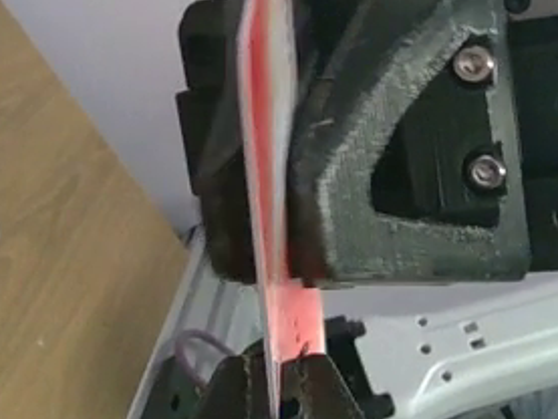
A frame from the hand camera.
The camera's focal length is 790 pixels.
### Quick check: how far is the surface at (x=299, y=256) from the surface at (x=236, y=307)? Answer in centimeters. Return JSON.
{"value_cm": 66.1}

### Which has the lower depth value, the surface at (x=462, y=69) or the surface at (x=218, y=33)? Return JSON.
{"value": "surface at (x=462, y=69)"}

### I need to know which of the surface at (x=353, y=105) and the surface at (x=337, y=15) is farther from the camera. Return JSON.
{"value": "surface at (x=337, y=15)"}

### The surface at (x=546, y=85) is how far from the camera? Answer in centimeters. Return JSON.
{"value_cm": 16.9}

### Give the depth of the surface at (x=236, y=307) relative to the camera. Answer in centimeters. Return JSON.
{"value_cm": 75.3}

